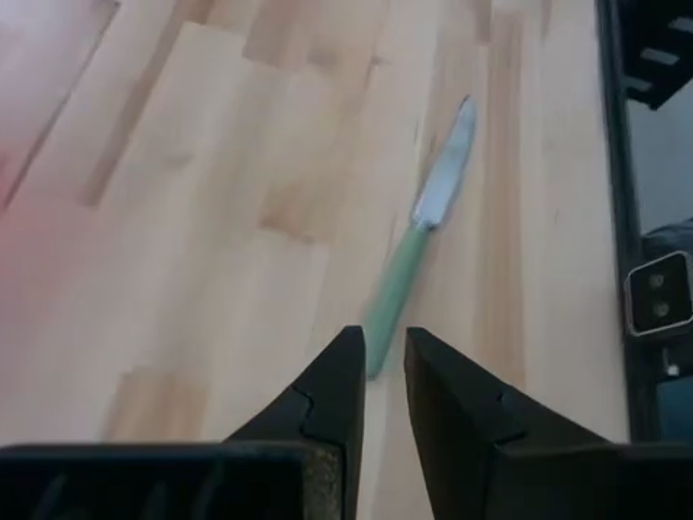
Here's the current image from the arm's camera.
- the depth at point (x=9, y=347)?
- 22.1 centimetres.
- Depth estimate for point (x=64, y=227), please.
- 24.9 centimetres.
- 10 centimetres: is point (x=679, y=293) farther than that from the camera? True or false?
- True.
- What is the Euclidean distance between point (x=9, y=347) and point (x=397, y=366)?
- 19.3 centimetres.
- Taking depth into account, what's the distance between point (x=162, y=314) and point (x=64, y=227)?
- 7.3 centimetres.
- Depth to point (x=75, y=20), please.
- 30.4 centimetres.
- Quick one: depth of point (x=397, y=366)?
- 25.2 centimetres.
